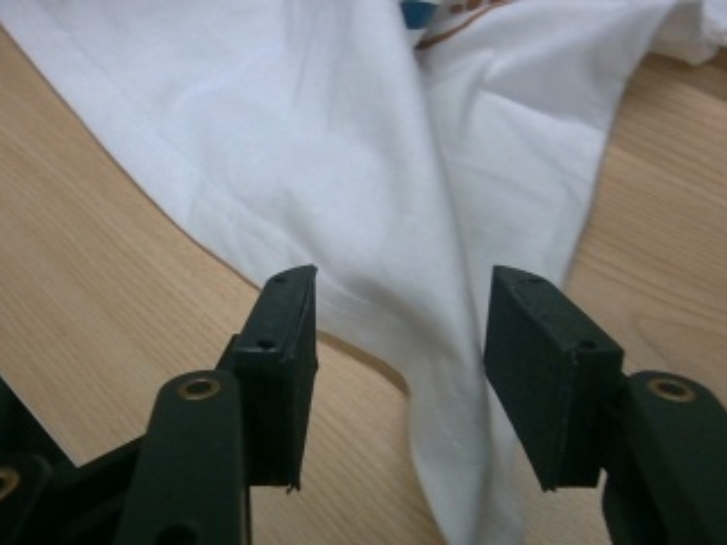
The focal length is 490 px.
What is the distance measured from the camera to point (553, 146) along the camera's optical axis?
174mm

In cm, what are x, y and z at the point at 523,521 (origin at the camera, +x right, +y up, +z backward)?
(4.1, -6.4, -12.6)

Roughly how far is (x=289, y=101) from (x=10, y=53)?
0.136 meters

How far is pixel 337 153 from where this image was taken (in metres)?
0.176

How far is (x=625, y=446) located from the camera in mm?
66

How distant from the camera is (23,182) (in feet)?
0.611

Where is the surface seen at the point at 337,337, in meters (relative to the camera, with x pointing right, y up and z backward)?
(-0.008, -0.020, -0.151)

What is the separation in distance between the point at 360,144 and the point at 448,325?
0.258ft

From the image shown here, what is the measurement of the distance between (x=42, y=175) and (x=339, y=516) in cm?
16.5

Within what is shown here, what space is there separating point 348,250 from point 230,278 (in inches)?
1.60

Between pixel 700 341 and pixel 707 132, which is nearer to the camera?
pixel 700 341

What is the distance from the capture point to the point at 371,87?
176 mm

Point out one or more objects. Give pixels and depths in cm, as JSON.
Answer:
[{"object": "T-shirt", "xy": [414, 330], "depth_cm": 14.6}]

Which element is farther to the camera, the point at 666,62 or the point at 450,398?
the point at 666,62

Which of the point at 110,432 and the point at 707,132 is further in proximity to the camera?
the point at 707,132

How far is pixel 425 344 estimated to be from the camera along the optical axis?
144 mm

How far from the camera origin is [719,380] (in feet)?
0.449

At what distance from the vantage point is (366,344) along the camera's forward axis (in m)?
0.149
